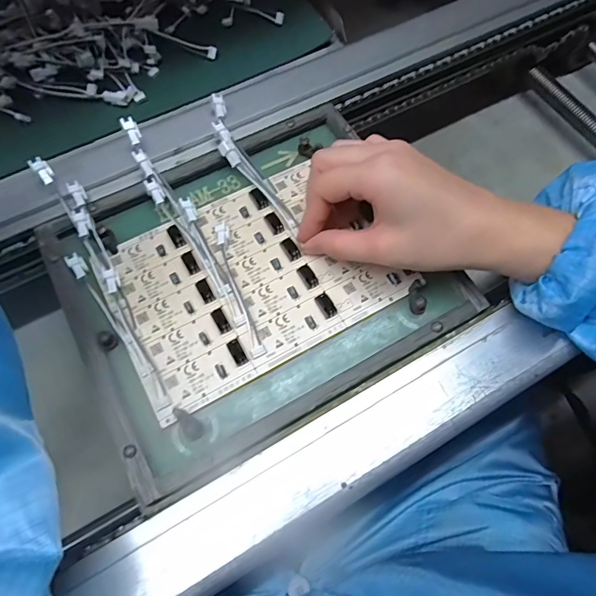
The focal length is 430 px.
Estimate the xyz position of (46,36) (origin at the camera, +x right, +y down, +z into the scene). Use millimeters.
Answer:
(-200, -208, 343)

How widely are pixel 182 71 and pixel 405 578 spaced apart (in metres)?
0.426

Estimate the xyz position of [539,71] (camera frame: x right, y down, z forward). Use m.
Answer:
(0.256, -0.239, 0.456)

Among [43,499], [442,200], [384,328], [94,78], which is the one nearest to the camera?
[43,499]

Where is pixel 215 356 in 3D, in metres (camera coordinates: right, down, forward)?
(-0.053, 0.037, 0.274)

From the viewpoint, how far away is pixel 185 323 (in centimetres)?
28.4

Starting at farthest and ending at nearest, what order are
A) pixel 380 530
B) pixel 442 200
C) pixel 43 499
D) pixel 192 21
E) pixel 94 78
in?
pixel 380 530 → pixel 192 21 → pixel 94 78 → pixel 442 200 → pixel 43 499

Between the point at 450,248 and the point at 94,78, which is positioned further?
the point at 94,78

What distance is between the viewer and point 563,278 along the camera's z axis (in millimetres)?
233

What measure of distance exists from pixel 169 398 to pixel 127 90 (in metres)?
0.248

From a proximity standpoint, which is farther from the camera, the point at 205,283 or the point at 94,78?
the point at 94,78

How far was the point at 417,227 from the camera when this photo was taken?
244 mm

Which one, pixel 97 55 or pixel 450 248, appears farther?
pixel 97 55

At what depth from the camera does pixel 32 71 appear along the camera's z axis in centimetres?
34.3

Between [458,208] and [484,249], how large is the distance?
0.028 meters

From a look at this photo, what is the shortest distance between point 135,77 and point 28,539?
333 millimetres

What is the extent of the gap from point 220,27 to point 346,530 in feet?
1.592

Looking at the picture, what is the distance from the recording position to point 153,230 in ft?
1.007

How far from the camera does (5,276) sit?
320 millimetres

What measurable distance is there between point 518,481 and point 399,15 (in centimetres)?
54.7

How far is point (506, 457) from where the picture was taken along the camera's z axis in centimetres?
45.6

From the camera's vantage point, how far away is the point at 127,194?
31.2 centimetres

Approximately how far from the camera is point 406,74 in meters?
0.371
